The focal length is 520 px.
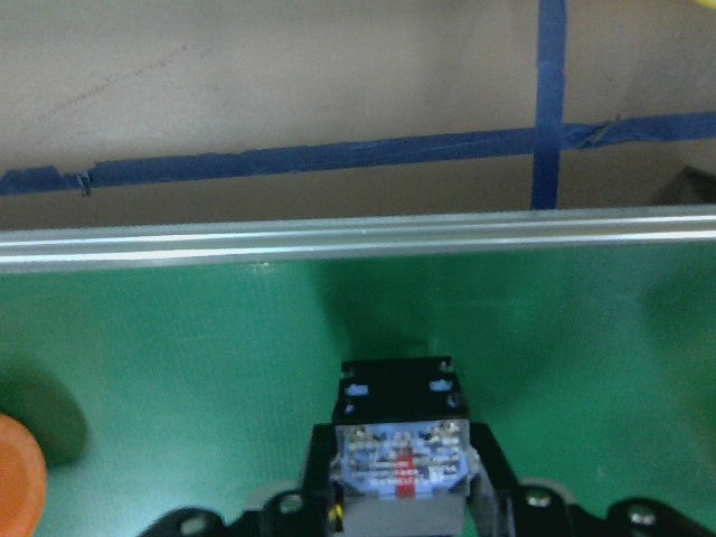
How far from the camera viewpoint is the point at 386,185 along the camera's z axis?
0.668 feet

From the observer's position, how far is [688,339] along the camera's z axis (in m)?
0.152

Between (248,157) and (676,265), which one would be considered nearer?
(676,265)

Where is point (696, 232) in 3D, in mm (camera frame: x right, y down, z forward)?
(90, -10, 139)

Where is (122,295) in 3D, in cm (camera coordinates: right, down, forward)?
(-6.3, 0.7, 13.9)

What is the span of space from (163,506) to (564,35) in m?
0.216

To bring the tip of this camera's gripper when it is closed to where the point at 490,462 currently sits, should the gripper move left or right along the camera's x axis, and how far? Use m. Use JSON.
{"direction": "right", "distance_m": 0.021}

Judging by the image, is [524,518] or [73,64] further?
[73,64]

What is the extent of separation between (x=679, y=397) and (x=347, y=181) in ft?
0.441

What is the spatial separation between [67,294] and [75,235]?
17 millimetres

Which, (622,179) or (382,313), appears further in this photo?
(622,179)

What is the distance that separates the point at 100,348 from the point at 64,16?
119mm

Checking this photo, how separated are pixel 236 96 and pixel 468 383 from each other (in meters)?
0.129

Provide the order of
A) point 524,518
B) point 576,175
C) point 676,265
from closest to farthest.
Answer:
1. point 524,518
2. point 676,265
3. point 576,175

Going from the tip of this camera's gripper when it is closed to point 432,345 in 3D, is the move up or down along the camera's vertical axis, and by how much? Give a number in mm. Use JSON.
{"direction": "up", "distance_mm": 36}

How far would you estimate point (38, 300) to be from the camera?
0.140m

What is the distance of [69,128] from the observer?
7.72 inches

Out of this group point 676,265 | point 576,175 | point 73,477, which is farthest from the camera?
point 576,175

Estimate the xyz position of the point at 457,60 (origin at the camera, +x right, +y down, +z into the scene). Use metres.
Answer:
(0.034, -0.074, 0.185)

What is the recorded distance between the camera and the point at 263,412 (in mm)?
161

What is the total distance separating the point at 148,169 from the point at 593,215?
16.0 cm

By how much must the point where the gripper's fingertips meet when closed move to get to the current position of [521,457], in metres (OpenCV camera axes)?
(0.041, 0.004, 0.009)

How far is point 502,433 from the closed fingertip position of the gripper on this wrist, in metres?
0.034

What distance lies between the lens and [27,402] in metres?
0.163

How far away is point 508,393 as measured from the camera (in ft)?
0.519

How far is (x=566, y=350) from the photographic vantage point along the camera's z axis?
0.154 meters

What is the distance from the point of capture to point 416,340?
0.505ft
